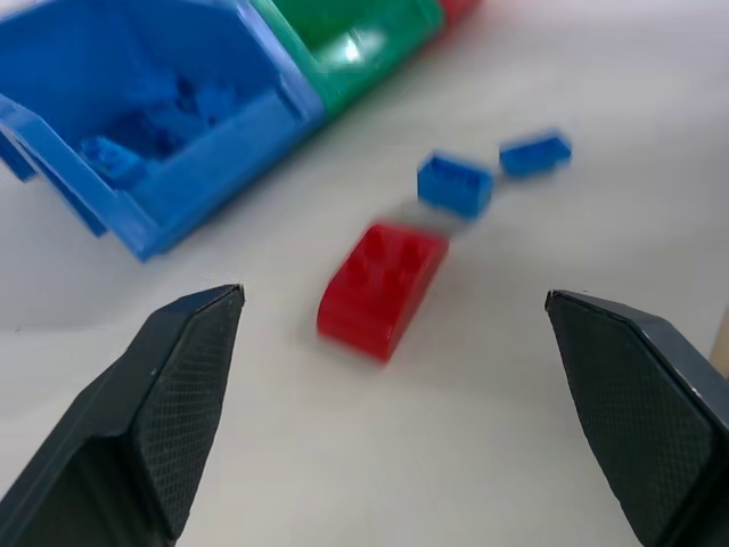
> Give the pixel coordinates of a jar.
Can't see any jar.
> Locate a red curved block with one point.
(382, 287)
